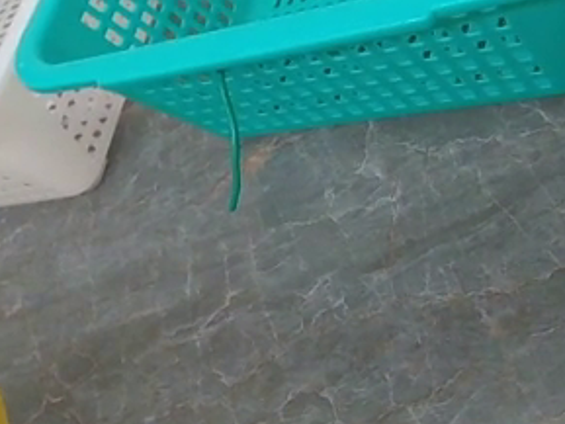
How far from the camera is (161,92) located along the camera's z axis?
33.4 cm

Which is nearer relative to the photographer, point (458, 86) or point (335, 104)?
point (458, 86)

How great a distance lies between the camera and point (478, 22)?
24.7 centimetres

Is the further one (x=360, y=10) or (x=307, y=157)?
(x=307, y=157)

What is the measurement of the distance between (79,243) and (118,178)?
40 millimetres

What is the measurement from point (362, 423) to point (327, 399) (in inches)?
0.71

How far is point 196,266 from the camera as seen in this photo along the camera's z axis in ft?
1.216

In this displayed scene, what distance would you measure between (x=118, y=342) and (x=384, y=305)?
13.7 cm

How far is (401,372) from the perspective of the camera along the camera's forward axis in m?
0.290

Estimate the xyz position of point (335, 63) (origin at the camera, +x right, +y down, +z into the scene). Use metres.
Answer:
(0.020, -0.057, 0.289)

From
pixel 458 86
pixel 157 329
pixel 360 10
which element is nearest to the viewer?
pixel 360 10

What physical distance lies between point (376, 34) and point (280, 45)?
3.4 cm

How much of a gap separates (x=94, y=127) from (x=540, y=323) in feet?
0.857

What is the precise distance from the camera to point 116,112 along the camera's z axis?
443 millimetres

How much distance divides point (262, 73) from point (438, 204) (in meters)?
0.090

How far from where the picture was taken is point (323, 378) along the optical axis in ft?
1.008

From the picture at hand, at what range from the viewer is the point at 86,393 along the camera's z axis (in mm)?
370

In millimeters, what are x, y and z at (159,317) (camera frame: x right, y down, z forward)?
(-57, 48, 368)

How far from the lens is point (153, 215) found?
40.3 cm

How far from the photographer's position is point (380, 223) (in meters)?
0.326

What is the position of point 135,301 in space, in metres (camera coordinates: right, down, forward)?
(-0.070, 0.042, 0.381)

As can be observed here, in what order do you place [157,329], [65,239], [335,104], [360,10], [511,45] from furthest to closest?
[65,239] > [157,329] > [335,104] > [511,45] > [360,10]

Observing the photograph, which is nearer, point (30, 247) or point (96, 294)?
point (96, 294)
